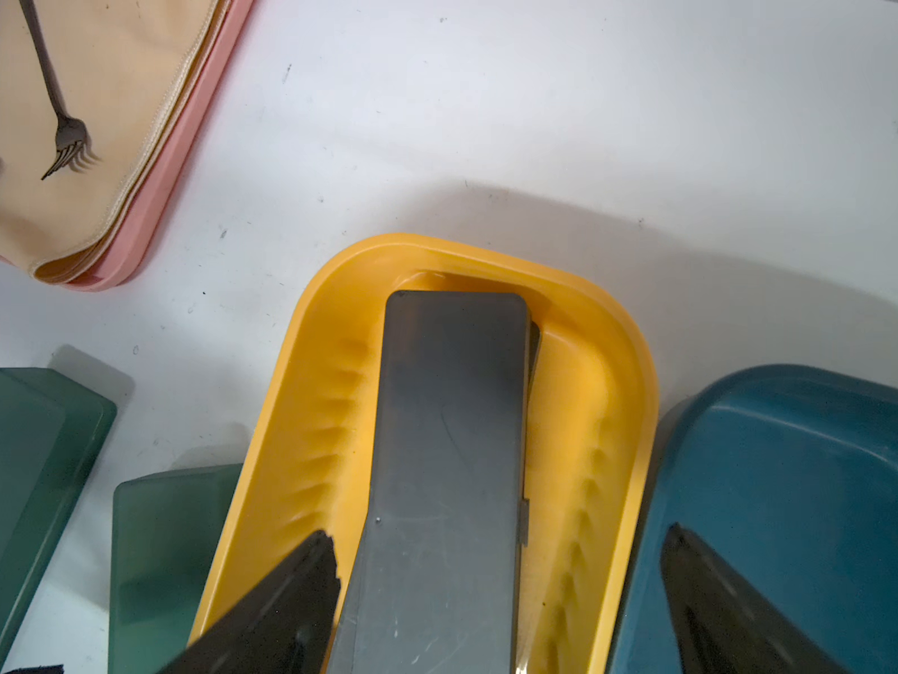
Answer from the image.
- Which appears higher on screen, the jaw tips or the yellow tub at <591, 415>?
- the yellow tub at <591, 415>
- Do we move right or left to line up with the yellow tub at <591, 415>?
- right
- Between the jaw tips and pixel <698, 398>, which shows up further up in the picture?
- pixel <698, 398>
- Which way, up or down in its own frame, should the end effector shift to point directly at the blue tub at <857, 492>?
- down
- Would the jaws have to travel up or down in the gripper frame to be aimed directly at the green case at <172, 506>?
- down
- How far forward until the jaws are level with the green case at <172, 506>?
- 0.079 m
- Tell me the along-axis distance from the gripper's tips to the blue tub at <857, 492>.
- 0.075 m
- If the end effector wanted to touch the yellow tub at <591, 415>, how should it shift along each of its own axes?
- right 0.050 m; down 0.041 m; forward 0.104 m
